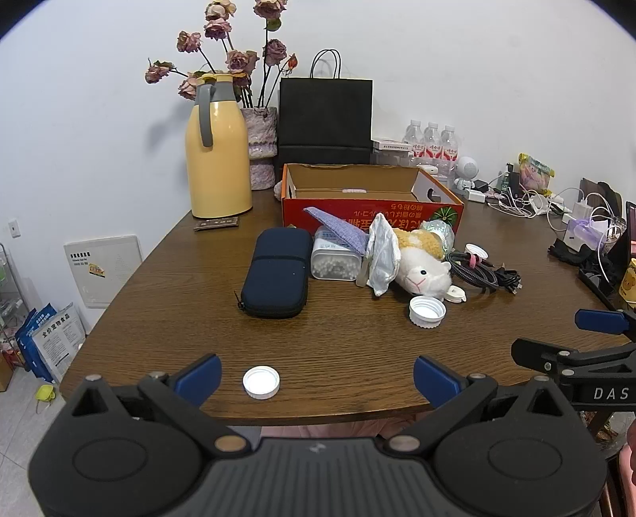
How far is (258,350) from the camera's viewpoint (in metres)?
0.27

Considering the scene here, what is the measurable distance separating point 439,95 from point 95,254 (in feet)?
4.58

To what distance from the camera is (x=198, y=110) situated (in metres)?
0.43

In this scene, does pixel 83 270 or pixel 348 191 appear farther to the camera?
pixel 83 270

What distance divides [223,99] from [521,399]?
63.2 centimetres

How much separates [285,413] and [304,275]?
16.2 centimetres

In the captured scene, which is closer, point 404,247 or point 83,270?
point 404,247

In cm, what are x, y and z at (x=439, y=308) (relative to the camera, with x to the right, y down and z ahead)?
(13.1, 2.2, 30.2)

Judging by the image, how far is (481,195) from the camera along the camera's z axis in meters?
0.78

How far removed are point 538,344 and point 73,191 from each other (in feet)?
4.38

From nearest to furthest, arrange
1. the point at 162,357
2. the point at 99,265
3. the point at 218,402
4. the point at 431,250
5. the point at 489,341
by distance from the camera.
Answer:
1. the point at 218,402
2. the point at 162,357
3. the point at 489,341
4. the point at 431,250
5. the point at 99,265

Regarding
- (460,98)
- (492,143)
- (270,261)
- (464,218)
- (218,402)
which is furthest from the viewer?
(492,143)

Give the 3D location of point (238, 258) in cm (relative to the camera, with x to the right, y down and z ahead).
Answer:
(-12.0, -4.4, 42.9)

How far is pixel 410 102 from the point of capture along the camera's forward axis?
0.77 metres

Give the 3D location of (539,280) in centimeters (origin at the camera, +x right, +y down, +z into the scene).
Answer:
(36.8, -1.2, 39.3)

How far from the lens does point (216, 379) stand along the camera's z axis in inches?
5.08

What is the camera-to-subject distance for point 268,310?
0.987 feet

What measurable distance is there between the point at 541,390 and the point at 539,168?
1.20 metres

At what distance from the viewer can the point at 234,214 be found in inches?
23.46

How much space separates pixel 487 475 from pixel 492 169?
113.7 centimetres

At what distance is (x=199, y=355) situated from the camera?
0.852ft

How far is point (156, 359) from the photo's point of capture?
25.0 cm

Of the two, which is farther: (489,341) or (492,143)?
(492,143)
